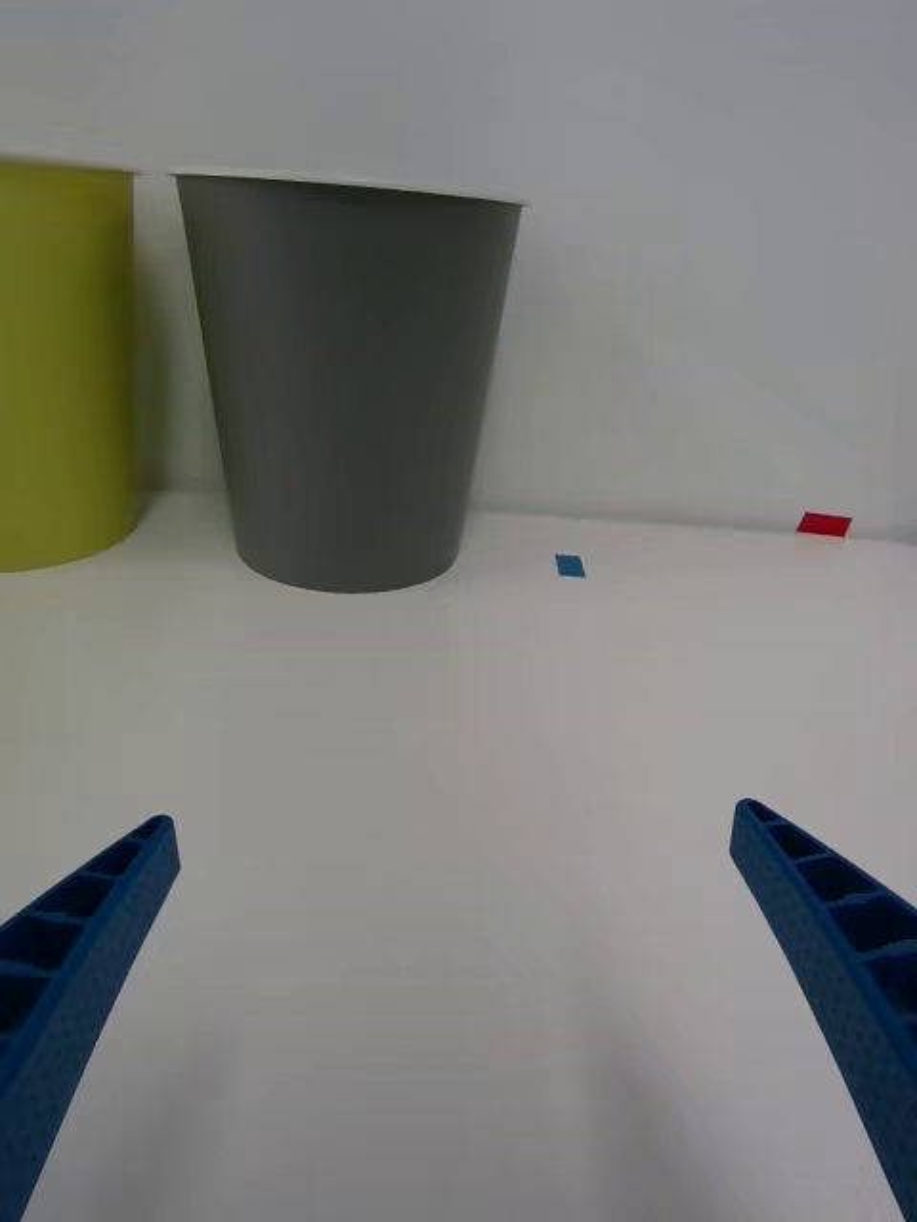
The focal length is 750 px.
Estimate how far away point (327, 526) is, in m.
0.449
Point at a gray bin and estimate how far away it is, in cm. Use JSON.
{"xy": [352, 384], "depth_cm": 40.4}
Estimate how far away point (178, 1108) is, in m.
0.197
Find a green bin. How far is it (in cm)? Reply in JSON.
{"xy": [63, 363], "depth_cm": 42.6}
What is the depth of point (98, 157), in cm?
49.9
